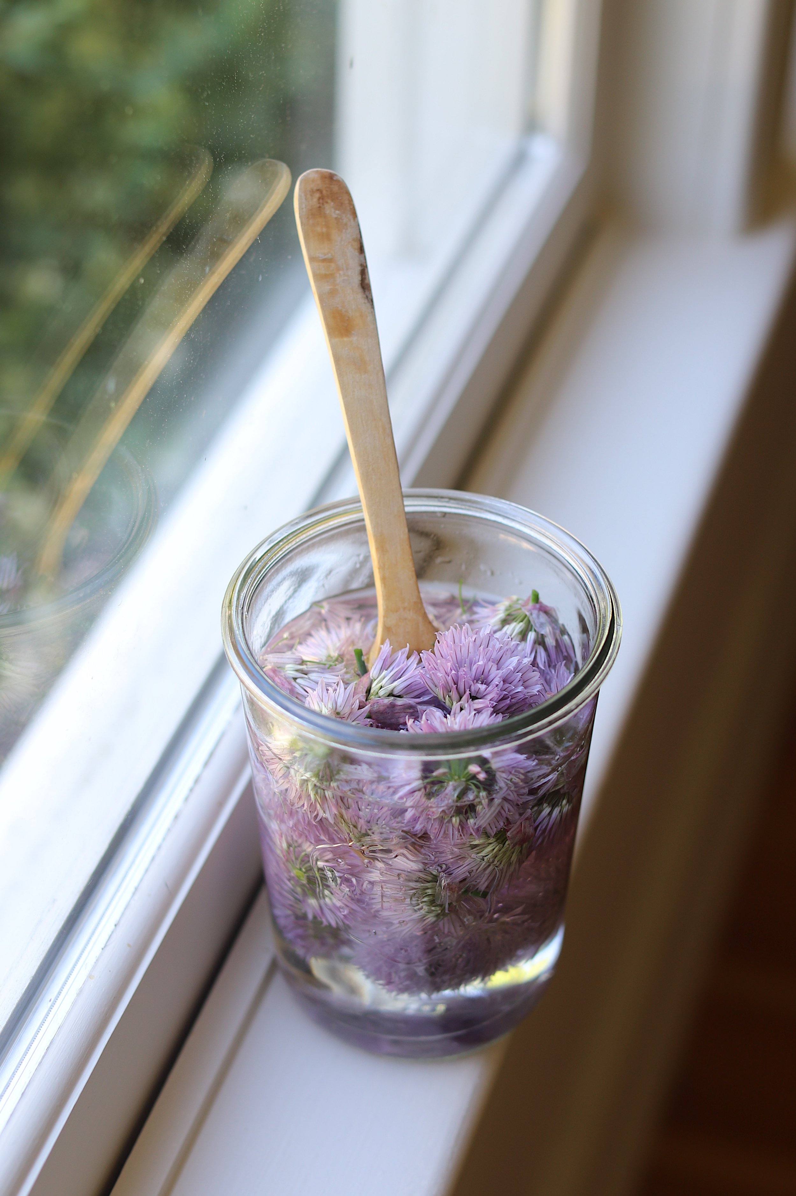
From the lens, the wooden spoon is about 391 mm away.
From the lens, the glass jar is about 369 mm away.
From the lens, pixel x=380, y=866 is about 380 mm away.
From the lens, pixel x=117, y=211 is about 403 mm away.
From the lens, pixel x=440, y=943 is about 397 mm away.
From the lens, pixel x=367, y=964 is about 410 mm away.
